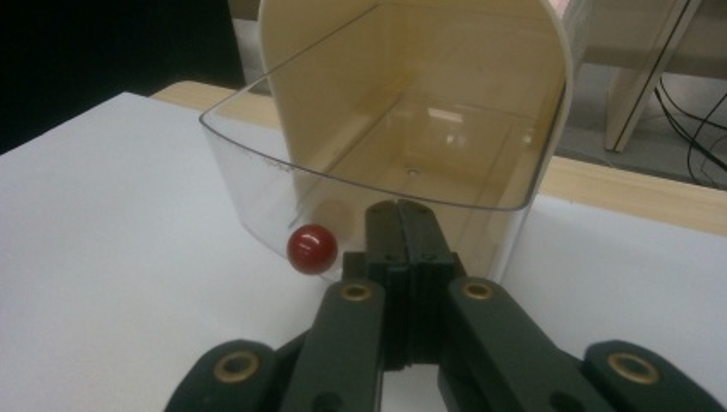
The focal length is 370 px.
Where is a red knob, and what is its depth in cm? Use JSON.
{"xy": [312, 249], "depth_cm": 14.1}
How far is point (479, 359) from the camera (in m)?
0.058
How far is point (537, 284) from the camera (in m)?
0.272
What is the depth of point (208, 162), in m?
0.403
